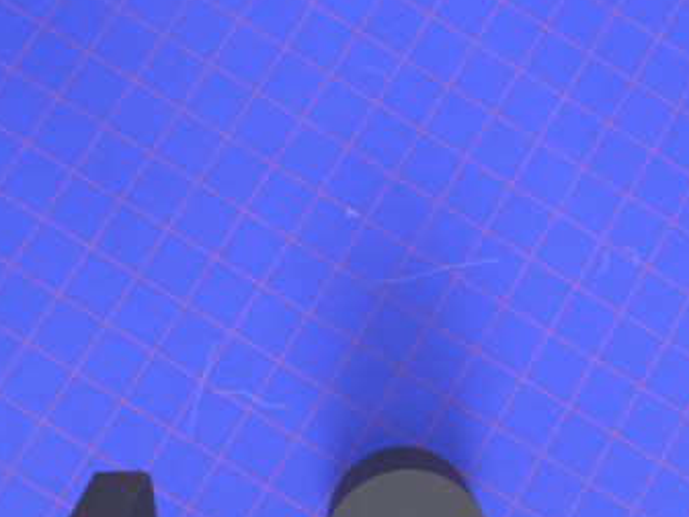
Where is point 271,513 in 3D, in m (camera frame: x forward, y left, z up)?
(0.170, 0.012, -0.043)

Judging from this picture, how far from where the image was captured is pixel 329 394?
171 mm

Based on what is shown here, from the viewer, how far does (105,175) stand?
0.17 metres

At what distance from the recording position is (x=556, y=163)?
0.564ft

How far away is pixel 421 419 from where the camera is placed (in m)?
0.17

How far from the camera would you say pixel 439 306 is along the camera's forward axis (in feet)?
0.56

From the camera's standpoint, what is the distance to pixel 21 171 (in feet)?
0.57

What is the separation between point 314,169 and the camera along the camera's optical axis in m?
0.17

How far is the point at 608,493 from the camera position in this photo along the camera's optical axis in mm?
169

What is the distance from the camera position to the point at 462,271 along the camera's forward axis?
0.17 metres
